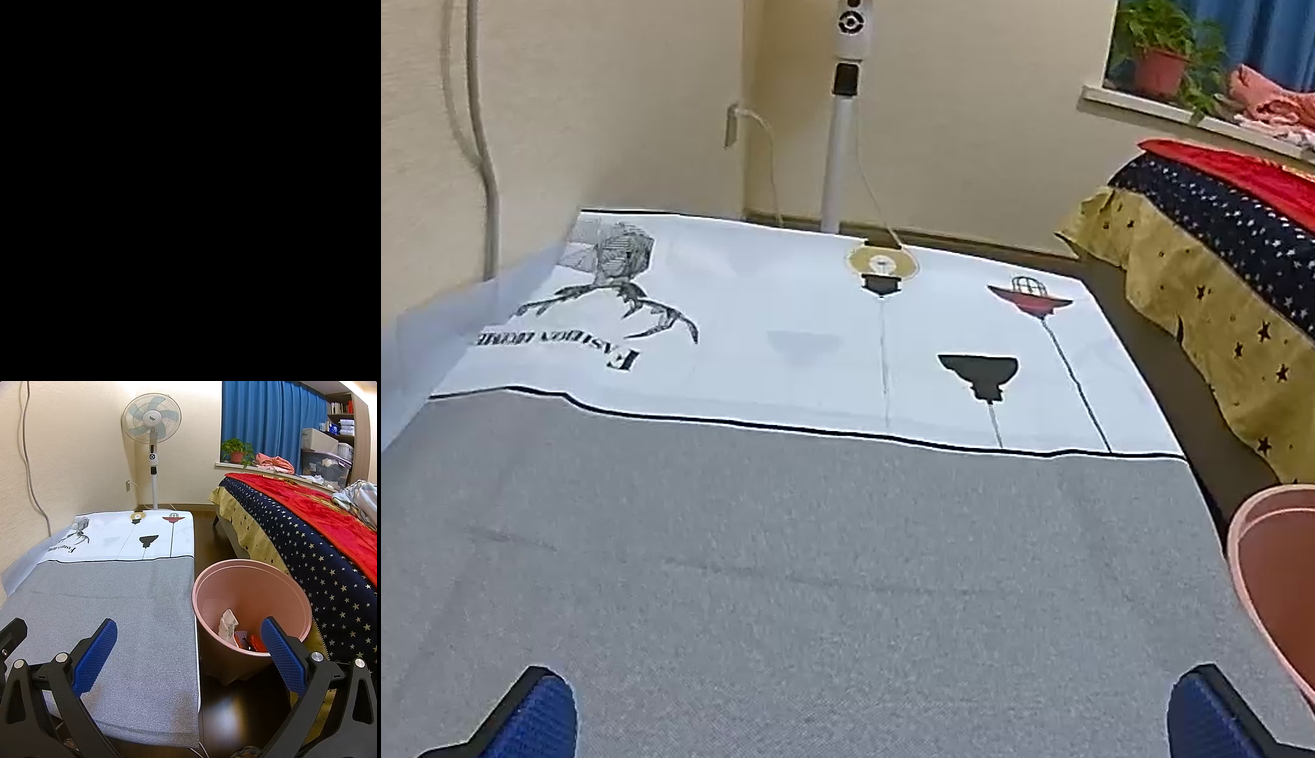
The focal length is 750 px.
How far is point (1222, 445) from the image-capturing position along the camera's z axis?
772mm

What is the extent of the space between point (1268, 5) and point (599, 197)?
2.30 m

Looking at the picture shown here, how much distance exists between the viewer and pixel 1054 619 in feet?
0.98

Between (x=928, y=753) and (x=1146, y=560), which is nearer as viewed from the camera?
(x=928, y=753)

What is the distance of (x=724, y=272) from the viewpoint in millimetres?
621

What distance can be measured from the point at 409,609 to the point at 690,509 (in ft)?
0.46

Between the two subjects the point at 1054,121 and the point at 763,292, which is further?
the point at 1054,121

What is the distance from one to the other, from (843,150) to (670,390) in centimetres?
112.4

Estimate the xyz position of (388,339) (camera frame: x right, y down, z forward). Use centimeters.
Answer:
(-26.3, -2.9, 37.0)

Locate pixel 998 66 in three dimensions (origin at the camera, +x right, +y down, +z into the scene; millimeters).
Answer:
(330, -711, 1561)

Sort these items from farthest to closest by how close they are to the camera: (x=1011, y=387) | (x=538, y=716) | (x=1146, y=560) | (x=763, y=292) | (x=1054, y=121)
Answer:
(x=1054, y=121), (x=763, y=292), (x=1011, y=387), (x=1146, y=560), (x=538, y=716)

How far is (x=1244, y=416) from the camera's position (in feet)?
2.31

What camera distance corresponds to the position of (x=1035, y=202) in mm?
1712

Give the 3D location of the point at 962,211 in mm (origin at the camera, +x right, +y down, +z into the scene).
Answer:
(268, -399, 1721)

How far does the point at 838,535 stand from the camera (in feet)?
1.12

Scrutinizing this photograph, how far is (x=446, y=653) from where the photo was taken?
0.24 m

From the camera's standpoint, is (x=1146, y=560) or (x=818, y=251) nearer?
(x=1146, y=560)

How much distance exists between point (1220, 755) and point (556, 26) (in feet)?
2.07

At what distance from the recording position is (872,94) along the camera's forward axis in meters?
1.59

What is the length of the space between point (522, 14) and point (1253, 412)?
75.4cm

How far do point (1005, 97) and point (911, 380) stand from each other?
132.3 centimetres

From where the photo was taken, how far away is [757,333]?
531mm

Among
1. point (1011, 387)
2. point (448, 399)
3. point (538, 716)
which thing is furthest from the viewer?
point (1011, 387)
